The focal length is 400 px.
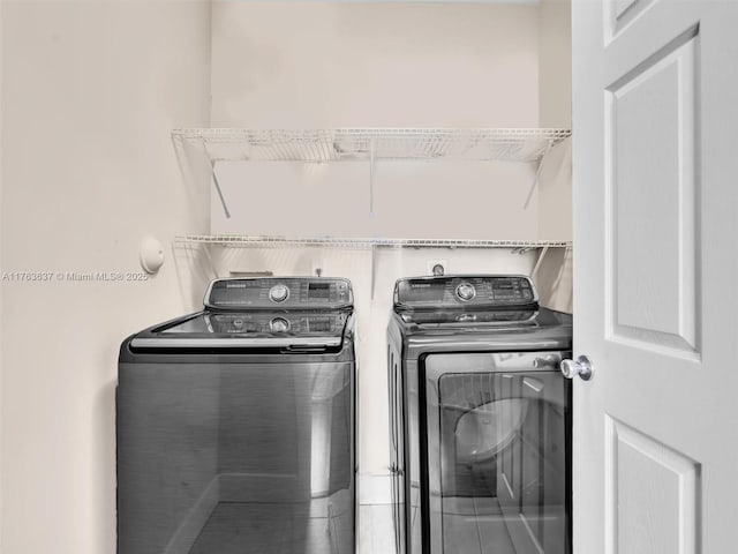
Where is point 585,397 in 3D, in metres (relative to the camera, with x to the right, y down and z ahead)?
(0.59, 0.33, 1.09)

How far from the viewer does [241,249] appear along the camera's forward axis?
2.12 m

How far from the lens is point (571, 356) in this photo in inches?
47.1

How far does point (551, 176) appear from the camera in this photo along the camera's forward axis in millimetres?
2002

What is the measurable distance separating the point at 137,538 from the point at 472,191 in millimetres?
1991

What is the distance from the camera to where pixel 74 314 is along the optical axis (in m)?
1.13

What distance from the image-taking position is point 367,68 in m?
2.14

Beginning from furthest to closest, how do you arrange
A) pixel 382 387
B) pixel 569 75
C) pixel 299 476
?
pixel 382 387
pixel 569 75
pixel 299 476

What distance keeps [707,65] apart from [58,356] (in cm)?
161

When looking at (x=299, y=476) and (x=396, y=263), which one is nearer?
(x=299, y=476)

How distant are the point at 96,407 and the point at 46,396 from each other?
0.21 metres

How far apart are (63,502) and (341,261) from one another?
1429mm

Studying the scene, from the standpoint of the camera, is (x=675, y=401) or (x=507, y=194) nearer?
(x=675, y=401)

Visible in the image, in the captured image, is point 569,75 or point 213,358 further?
point 569,75

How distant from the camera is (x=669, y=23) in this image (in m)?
0.80

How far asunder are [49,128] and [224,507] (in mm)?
1140

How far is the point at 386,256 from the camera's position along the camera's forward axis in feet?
7.01

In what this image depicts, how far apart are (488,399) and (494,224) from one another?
1.20 meters

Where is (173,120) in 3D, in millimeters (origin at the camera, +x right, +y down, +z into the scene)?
(-856, -684, 1745)

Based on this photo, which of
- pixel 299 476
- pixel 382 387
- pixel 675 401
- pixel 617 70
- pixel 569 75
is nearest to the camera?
pixel 675 401

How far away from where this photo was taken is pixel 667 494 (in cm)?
82

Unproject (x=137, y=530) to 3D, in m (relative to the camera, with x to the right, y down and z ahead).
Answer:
(-0.67, 0.74, 1.16)

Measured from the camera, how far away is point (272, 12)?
2127 millimetres
